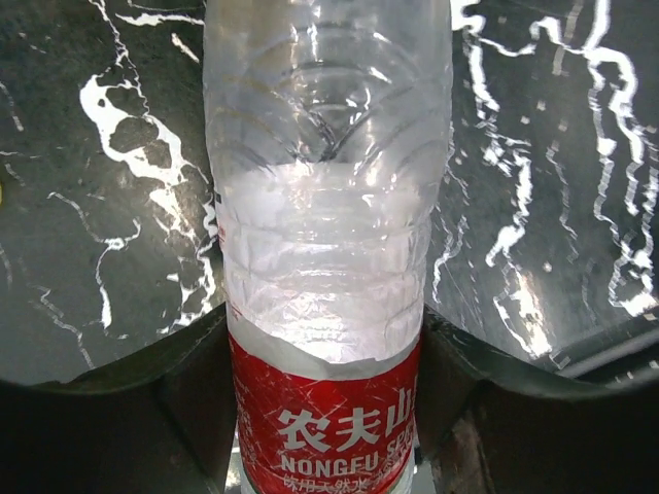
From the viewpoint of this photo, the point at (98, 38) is 5 inches away.
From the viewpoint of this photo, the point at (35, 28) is 5 inches away.
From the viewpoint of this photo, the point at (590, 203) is 7 inches away.
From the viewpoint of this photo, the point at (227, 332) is 4 inches away.
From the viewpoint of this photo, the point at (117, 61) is 5 inches away.
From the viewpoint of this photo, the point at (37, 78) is 5 inches away.
